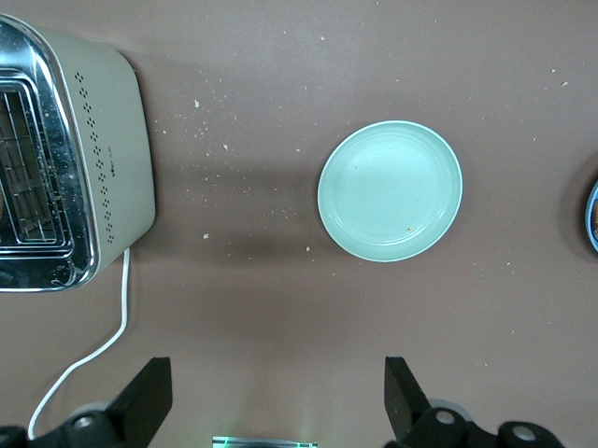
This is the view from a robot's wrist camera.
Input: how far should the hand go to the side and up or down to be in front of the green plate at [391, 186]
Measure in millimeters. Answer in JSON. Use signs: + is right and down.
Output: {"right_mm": 135, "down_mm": -91}
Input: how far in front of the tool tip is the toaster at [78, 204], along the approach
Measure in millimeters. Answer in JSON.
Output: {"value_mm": 174}
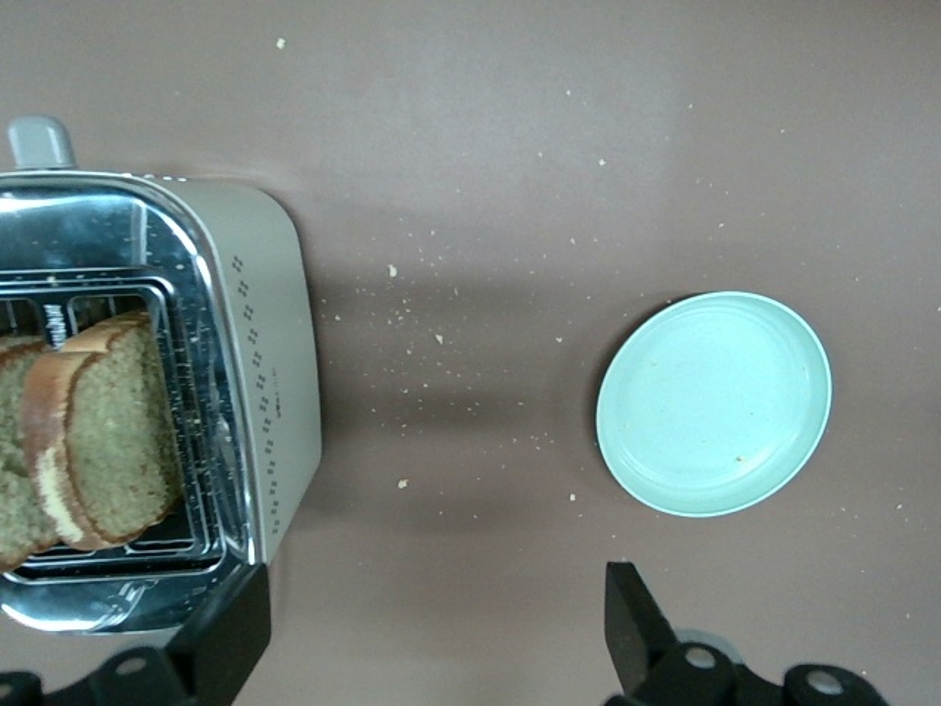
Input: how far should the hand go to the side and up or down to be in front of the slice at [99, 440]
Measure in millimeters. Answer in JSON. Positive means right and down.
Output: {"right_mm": -162, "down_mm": -17}
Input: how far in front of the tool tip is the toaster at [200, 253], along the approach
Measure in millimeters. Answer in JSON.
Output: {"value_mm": 111}
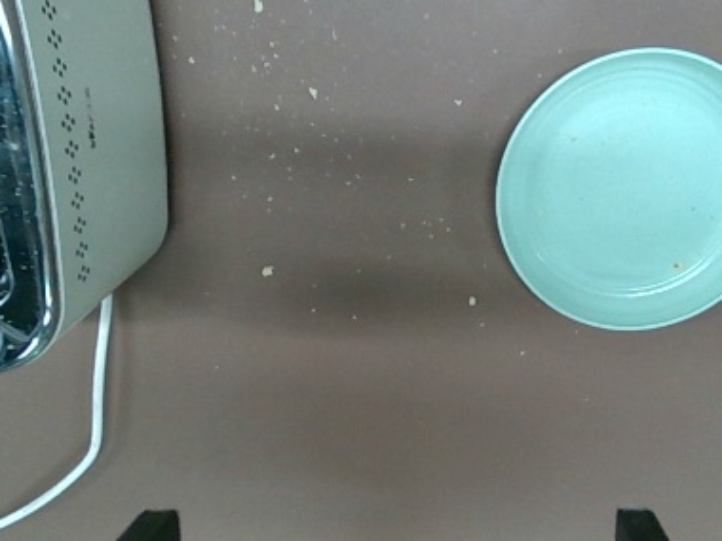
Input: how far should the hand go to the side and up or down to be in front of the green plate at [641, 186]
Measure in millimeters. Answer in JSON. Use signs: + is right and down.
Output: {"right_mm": 147, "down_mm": -73}
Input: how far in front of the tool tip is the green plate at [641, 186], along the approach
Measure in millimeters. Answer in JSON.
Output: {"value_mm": 364}
